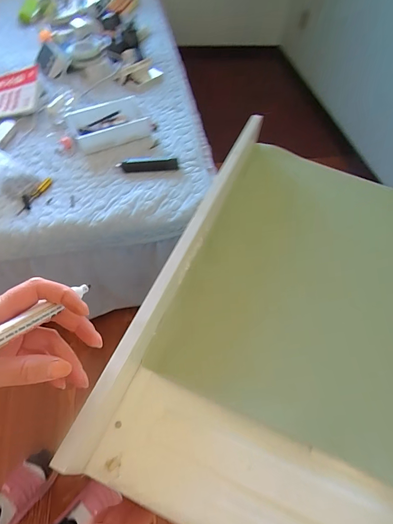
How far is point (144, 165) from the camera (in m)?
0.862
